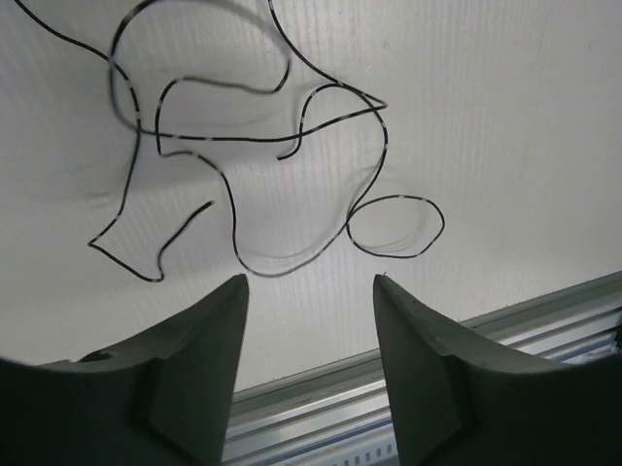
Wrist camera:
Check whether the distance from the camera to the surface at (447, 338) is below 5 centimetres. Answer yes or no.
No
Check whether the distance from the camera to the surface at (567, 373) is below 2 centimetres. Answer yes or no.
No
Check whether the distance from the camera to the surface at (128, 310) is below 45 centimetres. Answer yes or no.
Yes
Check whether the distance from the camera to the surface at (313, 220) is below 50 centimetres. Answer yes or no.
Yes
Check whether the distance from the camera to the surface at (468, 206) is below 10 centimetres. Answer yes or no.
No
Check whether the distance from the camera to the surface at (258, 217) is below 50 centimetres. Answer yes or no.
Yes
